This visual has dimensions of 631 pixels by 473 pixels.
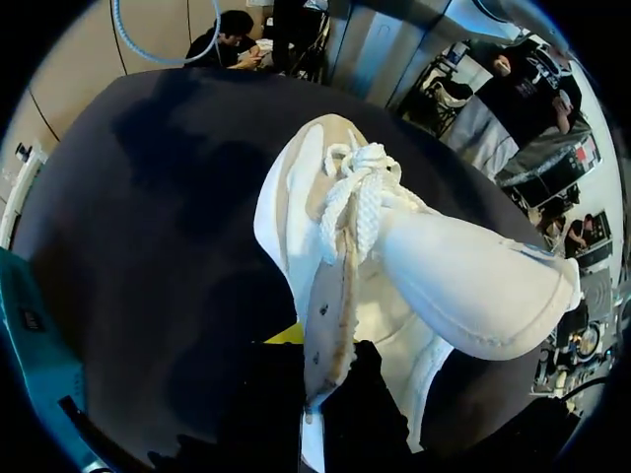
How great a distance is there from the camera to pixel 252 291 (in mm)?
206

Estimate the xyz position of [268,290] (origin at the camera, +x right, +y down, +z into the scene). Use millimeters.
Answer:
(-46, 51, 209)

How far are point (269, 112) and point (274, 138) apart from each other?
0.219 feet

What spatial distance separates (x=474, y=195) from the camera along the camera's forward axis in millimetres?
330

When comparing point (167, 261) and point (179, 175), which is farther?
point (179, 175)

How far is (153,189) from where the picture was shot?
0.218m

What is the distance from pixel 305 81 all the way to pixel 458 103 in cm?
183.9

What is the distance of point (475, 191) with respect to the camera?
0.336 metres

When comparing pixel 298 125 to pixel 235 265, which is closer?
pixel 235 265

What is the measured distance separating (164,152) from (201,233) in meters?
0.165

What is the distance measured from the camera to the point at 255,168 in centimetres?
25.3

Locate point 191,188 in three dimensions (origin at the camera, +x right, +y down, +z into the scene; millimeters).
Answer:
(-156, -67, 229)

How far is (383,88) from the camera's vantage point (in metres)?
0.544

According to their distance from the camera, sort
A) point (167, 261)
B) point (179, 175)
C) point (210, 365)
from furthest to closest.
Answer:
point (179, 175) → point (167, 261) → point (210, 365)

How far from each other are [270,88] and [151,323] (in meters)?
0.431

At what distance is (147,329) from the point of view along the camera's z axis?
0.166 metres

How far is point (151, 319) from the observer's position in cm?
17.1

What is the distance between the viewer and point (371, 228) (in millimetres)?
80

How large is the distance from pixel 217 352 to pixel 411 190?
0.335m

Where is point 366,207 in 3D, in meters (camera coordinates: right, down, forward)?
(0.022, -0.014, 0.083)

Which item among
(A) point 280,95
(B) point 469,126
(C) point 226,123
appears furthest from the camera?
(B) point 469,126

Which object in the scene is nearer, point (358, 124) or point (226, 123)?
point (226, 123)

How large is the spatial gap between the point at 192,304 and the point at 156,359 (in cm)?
8.9
